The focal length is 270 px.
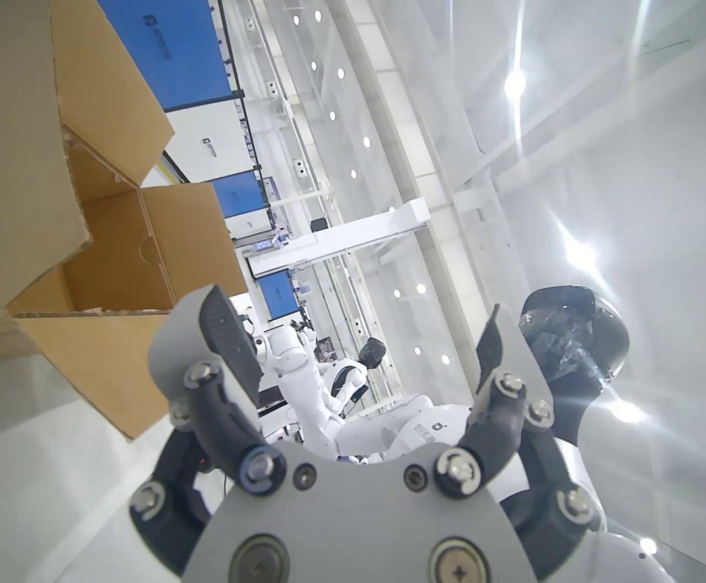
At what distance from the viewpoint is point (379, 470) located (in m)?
0.061

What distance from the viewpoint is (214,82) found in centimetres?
231.2

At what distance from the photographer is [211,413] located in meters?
0.070

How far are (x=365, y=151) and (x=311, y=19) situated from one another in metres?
3.112

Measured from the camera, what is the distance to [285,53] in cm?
598.6

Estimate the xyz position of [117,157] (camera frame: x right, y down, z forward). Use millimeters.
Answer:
(-358, -198, 365)

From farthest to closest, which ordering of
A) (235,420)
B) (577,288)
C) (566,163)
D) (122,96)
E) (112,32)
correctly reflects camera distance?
(566,163)
(577,288)
(122,96)
(112,32)
(235,420)

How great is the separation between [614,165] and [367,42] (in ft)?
15.836

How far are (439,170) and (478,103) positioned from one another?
1.272m

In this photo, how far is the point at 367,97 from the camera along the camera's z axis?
540.0 centimetres

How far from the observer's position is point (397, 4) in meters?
4.468

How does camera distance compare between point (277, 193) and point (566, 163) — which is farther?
point (277, 193)

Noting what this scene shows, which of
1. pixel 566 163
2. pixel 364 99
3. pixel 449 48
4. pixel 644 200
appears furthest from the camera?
pixel 364 99

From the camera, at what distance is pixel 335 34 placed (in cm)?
520.4

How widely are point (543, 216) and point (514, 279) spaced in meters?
1.195

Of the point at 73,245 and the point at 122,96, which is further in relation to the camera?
the point at 122,96

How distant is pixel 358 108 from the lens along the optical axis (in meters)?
5.631

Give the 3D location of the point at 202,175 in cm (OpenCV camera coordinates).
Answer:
(-214.0, -157.4, 348.0)

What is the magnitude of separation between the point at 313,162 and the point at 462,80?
151.48 inches

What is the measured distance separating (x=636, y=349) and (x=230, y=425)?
16.097 feet

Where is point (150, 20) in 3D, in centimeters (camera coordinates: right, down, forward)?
(-150.0, -192.7, 165.8)

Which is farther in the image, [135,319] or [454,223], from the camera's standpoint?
[454,223]

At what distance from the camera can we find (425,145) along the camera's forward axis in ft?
16.730
